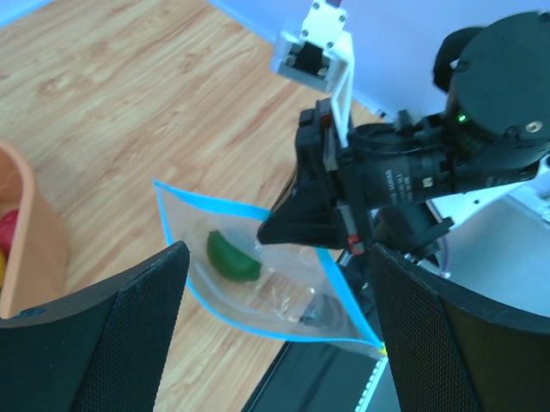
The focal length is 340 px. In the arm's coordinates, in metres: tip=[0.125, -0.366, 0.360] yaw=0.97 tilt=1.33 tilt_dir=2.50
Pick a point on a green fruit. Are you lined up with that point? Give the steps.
Green fruit: at (232, 263)
Where the gripper would land if lowered straight down: (233, 334)
Error right in the picture ≈ -0.010 m
Error up in the picture ≈ 0.083 m
Picture right, in the arm's axes = (cos(yaw), sin(yaw)) = (cos(0.97), sin(0.97)) = (0.565, 0.825)
Picture up, in the arm's axes = (-sin(yaw), cos(yaw)) = (-0.825, 0.565)
Move = error right × picture right + error up × picture up = -0.010 × (0.565, 0.825) + 0.083 × (-0.825, 0.565) = (-0.074, 0.039) m
New position = tip + move = (0.125, -0.366) + (-0.074, 0.039) = (0.051, -0.327) m
Distance to move = √((-0.074)² + 0.039²) = 0.084 m
Lined up (within 0.02 m)? 0.084 ≥ 0.02, so no
